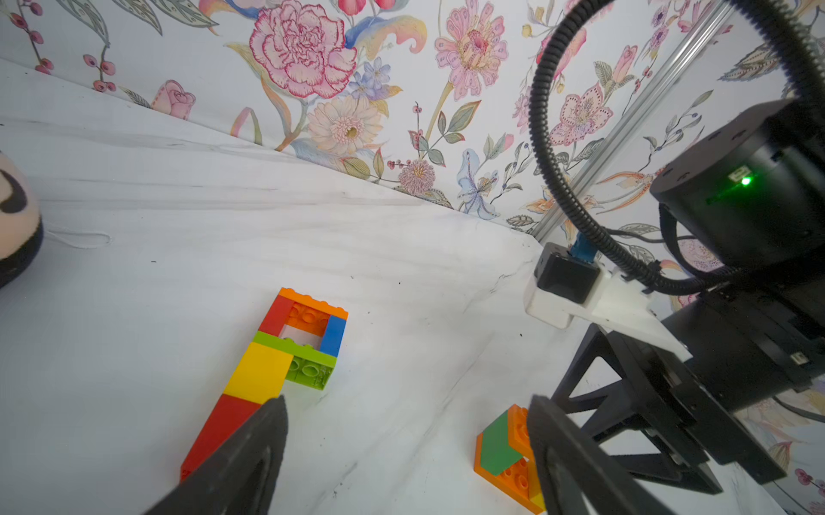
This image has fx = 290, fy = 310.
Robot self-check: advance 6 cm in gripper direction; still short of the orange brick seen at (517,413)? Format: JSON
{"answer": true}
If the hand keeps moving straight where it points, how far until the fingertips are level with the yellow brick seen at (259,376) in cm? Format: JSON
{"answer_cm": 7.4}
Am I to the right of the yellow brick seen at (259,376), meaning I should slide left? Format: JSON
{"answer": true}
